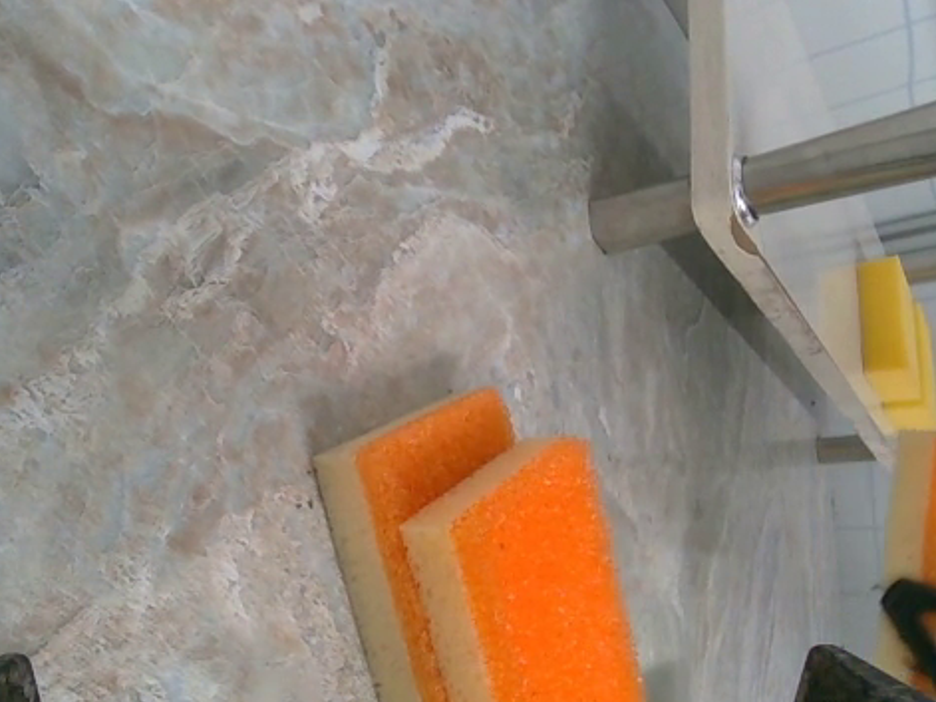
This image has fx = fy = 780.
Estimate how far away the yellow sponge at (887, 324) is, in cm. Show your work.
Real span ≈ 10.1 cm
Opposite edges: (882, 260), (894, 400)
Span in the image = √((894 − 882)² + (400 − 260)²) = 141 px
Distance from the camera = focal length × real span ÷ span in the image = 780 × 10.1 ÷ 141 = 55.9 cm
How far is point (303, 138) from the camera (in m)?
0.21
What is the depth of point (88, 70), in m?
0.17
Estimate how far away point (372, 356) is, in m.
0.23
